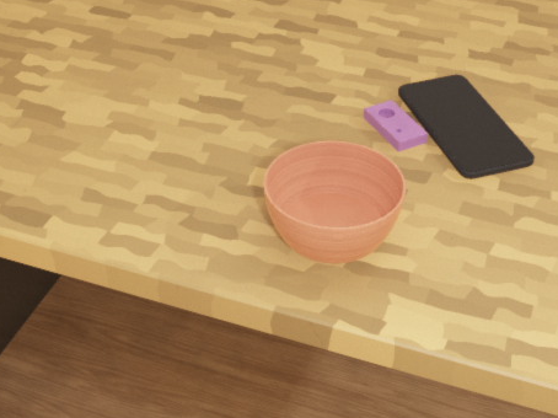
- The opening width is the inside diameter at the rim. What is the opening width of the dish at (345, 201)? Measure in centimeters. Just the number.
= 11.3
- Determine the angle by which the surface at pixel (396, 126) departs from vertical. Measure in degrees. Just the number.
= 89
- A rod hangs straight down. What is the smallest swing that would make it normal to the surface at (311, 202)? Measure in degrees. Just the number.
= 1
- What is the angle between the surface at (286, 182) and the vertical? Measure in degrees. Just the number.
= 18
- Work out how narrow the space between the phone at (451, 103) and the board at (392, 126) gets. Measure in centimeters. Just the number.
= 0.7
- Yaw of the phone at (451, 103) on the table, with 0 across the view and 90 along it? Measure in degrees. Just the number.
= 71
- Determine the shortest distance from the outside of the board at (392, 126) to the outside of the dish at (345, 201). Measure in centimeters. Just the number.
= 7.5
